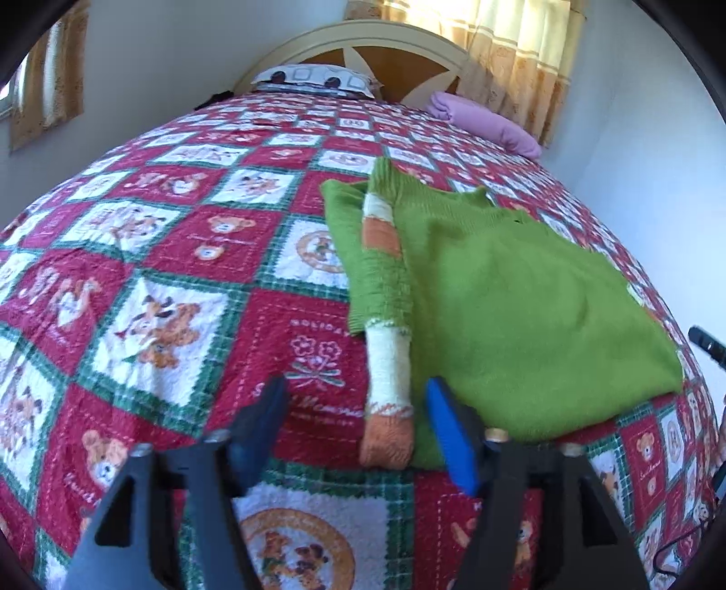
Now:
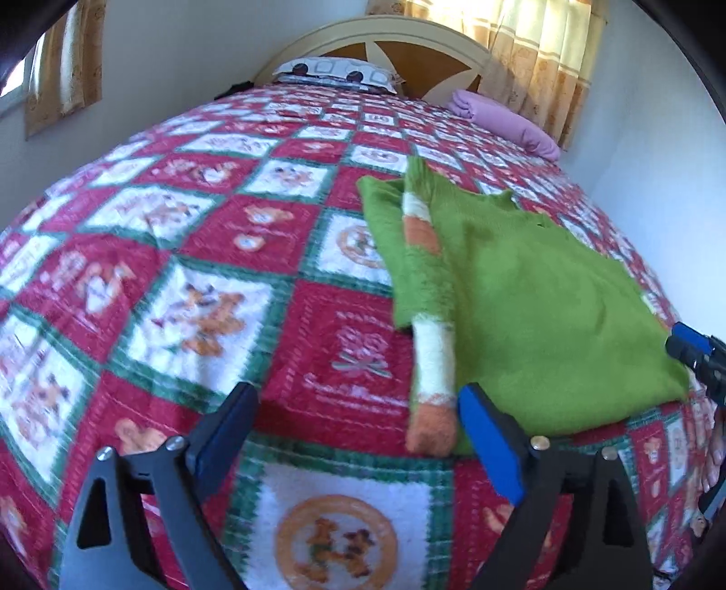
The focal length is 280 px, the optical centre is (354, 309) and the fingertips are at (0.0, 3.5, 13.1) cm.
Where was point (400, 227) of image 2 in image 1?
[359, 229]
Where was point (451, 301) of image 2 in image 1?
[408, 304]
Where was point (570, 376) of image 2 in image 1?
[549, 374]
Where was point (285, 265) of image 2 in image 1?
[243, 274]
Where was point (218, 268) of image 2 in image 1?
[178, 280]
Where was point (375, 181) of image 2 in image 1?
[339, 184]
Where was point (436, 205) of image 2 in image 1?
[402, 205]
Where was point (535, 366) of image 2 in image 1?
[509, 365]
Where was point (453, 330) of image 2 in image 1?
[408, 335]
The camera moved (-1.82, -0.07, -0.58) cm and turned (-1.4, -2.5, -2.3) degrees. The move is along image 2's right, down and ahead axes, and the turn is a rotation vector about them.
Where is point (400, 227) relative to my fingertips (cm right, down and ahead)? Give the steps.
Match in image 1: (359, 229)
Lens distortion: too large to triangulate
Depth ≈ 19.1 cm
Right of the camera ≈ 3.2 cm
Down from the camera ≈ -5.8 cm
From the fingertips = (right, down, depth) - fingertips = (3.2, -5.8, 19.1) - (0.0, 3.5, 13.1) = (3.2, -9.3, 6.0) cm
If I closed now, would that point be between the fingertips? no
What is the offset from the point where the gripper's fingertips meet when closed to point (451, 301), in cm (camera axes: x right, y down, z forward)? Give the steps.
Match in image 1: (408, 304)
Lens distortion: too large to triangulate
Depth ≈ 14.6 cm
Right of the camera ≈ 5.3 cm
Down from the camera ≈ -0.4 cm
From the fingertips = (right, down, depth) - fingertips = (5.3, -0.4, 14.6) - (0.0, 3.5, 13.1) = (5.3, -3.9, 1.5) cm
If I closed now, would that point be between the fingertips? no
